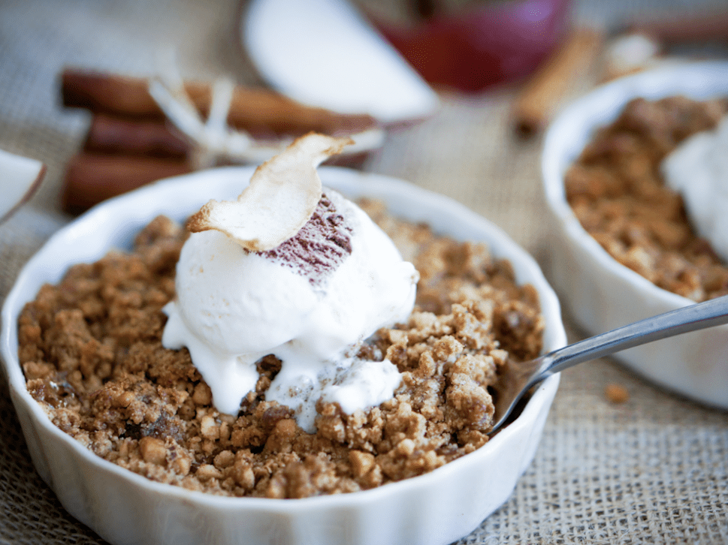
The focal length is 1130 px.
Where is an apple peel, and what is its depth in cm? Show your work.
Location: (273, 197)
Endpoints: (191, 231), (348, 138)
Size in pixels = sqrt((348 - 191)**2 + (231 - 138)**2) = 182 px
Real size ~ 3.7 cm
Depth = focal length * real size / size in pixels = 1130 * 3.7 / 182 = 23.0 cm
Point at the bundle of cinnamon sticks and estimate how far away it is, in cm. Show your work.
Location: (157, 143)
Endpoints: (70, 161), (370, 118)
Size in pixels = sqrt((370 - 70)**2 + (161 - 118)**2) = 303 px
Real size ~ 8.6 cm
Depth = focal length * real size / size in pixels = 1130 * 8.6 / 303 = 32.1 cm
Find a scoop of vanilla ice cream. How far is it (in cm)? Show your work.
Location: (292, 311)
Endpoints: (164, 333), (415, 292)
Size in pixels = sqrt((415 - 164)**2 + (333 - 292)**2) = 254 px
Real size ~ 5.2 cm
Depth = focal length * real size / size in pixels = 1130 * 5.2 / 254 = 23.1 cm
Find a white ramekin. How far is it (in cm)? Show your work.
Location: (274, 523)
Endpoints: (8, 374), (518, 474)
Size in pixels = sqrt((518 - 8)**2 + (474 - 374)**2) = 520 px
Real size ~ 10.1 cm
Depth = focal length * real size / size in pixels = 1130 * 10.1 / 520 = 21.9 cm
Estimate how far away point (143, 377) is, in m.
0.23
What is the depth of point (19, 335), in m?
0.24
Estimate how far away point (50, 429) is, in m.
0.22
